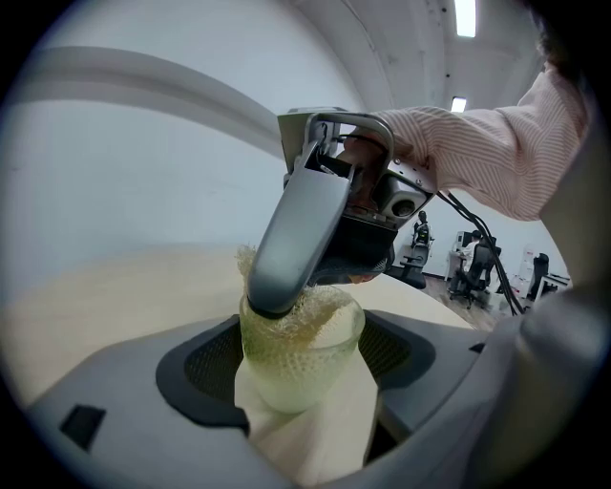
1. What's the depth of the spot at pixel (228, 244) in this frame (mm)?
about 676mm
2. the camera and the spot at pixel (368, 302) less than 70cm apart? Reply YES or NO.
YES
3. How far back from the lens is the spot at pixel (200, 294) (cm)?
about 21.6cm
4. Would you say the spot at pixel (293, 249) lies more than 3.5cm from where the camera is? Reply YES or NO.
YES
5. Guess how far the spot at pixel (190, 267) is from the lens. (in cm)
about 31.3cm
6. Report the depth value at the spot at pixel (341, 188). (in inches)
about 3.3in
